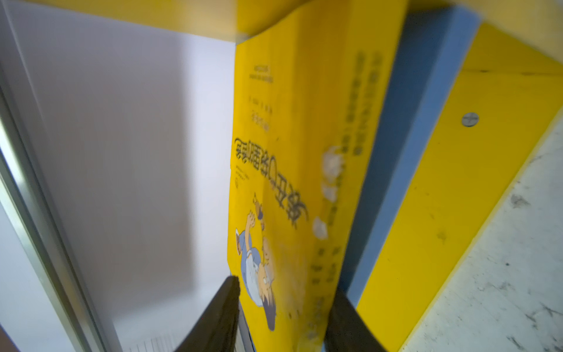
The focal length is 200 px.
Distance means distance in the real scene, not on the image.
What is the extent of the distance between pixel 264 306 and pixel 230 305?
0.029 meters

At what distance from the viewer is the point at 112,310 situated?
14.88 inches

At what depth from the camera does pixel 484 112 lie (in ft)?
0.447

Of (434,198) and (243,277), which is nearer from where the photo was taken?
(243,277)

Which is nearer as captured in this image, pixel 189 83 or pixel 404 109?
pixel 404 109

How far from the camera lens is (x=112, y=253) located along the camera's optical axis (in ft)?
1.095

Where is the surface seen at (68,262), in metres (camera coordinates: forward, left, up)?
(0.300, 0.320, -0.131)

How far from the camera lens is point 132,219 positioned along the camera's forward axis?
327 mm

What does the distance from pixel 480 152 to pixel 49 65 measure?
0.423m

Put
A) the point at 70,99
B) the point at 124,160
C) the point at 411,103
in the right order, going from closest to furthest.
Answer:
the point at 411,103 < the point at 70,99 < the point at 124,160

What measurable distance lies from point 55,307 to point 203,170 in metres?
0.292

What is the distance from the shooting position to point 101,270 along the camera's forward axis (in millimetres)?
337

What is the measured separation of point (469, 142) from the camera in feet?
0.476

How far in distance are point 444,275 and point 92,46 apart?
428mm

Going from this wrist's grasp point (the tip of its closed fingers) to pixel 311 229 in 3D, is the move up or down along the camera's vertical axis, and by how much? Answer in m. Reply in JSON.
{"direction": "up", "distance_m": 0.034}

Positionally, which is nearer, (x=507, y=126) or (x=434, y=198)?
(x=507, y=126)

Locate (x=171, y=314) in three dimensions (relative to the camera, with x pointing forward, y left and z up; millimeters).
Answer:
(451, 245, -309)

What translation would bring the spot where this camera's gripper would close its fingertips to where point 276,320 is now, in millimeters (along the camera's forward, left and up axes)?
(-6, 0, -12)

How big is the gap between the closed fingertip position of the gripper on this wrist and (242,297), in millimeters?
64

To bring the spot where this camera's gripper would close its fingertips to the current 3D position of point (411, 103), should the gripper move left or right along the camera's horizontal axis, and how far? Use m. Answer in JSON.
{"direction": "right", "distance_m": 0.041}

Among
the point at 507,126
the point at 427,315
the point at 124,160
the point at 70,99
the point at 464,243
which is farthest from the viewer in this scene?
the point at 124,160

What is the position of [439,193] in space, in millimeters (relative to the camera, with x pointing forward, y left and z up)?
(164, -134, -18)

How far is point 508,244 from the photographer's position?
5.49 inches

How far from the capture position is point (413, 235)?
0.187 m

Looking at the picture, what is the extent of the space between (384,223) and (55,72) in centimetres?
35.6

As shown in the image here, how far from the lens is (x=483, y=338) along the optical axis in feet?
0.511

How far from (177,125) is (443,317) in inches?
15.03
